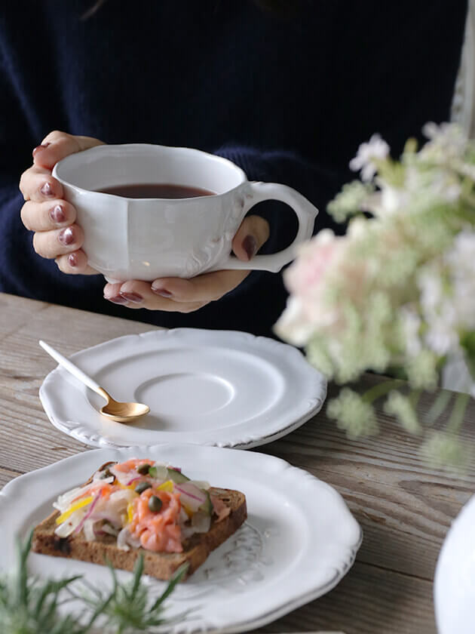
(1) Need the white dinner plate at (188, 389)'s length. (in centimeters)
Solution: About 19.4 centimeters, I think.
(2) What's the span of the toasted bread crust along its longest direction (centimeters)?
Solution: 11.0 centimeters.
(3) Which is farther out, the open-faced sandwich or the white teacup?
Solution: The white teacup is more distant.
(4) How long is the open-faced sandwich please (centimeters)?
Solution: I'd guess 11.2 centimeters.
